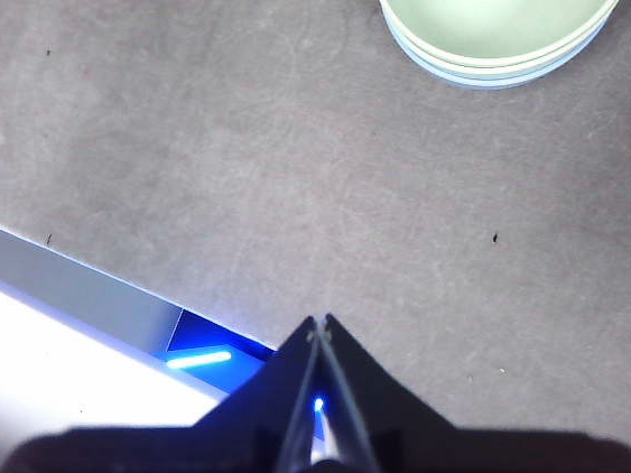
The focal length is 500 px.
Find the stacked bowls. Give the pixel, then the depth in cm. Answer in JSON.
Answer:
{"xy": [501, 15], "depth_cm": 34.0}

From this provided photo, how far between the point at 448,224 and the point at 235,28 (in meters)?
0.220

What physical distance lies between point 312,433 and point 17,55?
459 millimetres

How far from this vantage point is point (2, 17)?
444mm

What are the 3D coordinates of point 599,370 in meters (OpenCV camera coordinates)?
(0.177, 0.084, 0.317)

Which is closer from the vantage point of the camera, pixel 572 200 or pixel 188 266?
pixel 572 200

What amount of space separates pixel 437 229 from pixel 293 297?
11.4cm

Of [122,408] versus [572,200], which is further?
[122,408]

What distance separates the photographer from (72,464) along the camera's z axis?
0.174 ft

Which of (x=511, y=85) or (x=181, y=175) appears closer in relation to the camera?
(x=511, y=85)

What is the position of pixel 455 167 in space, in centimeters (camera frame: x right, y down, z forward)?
(9.6, -4.7, 34.5)

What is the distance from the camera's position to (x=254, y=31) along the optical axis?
0.386 meters

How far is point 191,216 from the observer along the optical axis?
391 mm

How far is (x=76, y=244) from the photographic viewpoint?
0.412 metres

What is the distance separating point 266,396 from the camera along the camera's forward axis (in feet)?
0.290

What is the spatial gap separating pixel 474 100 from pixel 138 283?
28.3cm

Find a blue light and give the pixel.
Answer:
(201,356)

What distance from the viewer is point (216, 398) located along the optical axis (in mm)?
375

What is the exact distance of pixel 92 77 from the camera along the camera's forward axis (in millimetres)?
418
